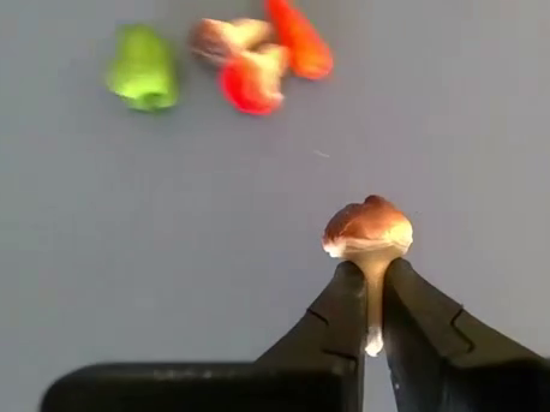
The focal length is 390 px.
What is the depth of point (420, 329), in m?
0.07
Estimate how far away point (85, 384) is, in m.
0.04
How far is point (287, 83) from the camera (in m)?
0.19
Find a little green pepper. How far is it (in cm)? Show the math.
Position in the image: (141, 78)
Edges: (141, 24), (141, 109)
Apparent size = 109 − 24 = 85 px
True size ≈ 3.7 cm
Depth = focal length × true size ÷ apparent size = 390 × 3.7 ÷ 85 = 17.0 cm
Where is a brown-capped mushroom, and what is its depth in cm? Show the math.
Position in the image: (221, 37)
Edges: (190, 43), (262, 41)
Apparent size = √((262 − 190)² + (43 − 41)²) = 72 px
True size ≈ 3.2 cm
Depth = focal length × true size ÷ apparent size = 390 × 3.2 ÷ 72 = 17.3 cm
